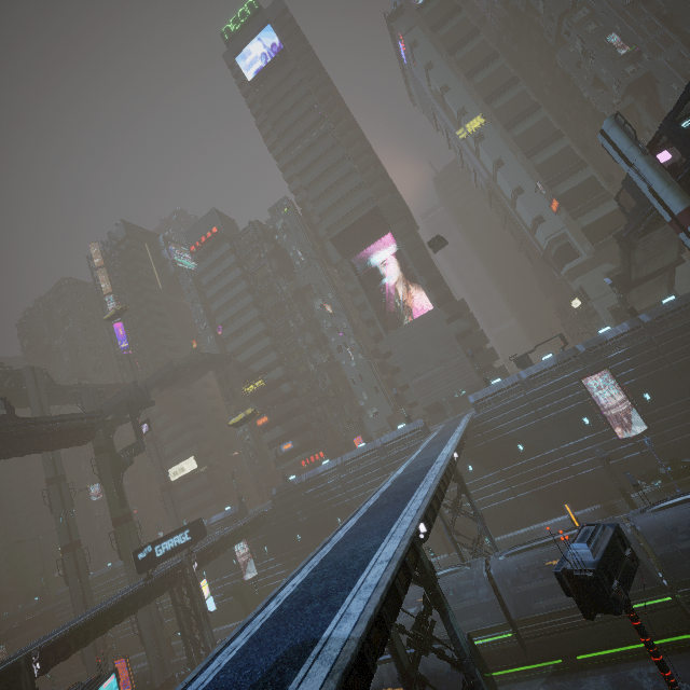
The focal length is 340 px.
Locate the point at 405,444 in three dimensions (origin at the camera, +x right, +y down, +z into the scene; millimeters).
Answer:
(7394, 12104, 41875)

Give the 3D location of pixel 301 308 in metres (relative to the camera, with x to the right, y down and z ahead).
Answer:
(-7.87, -6.51, 62.19)

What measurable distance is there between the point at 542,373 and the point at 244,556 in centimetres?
4582

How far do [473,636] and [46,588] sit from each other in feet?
304

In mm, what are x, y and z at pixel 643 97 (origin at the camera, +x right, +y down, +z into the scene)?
(43689, -36263, 50562)

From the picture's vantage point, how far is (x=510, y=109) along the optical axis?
180 feet

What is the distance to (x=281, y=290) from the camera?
62062 mm

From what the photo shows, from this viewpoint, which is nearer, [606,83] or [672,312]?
[672,312]

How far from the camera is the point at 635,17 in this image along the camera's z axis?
153ft

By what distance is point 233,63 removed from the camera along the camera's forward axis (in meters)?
75.5

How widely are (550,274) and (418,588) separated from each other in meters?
55.0

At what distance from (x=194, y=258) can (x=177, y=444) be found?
1498 inches

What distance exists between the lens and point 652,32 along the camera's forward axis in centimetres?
4584

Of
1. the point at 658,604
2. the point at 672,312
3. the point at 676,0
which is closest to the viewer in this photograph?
the point at 658,604

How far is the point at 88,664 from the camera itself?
4100 cm

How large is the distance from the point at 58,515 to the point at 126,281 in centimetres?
5066

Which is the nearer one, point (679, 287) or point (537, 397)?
point (537, 397)

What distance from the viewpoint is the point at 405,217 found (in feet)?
190

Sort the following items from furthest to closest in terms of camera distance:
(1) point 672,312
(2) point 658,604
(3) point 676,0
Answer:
(3) point 676,0, (1) point 672,312, (2) point 658,604

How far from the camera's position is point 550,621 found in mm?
19422

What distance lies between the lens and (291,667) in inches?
255

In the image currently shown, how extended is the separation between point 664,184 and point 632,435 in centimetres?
2232
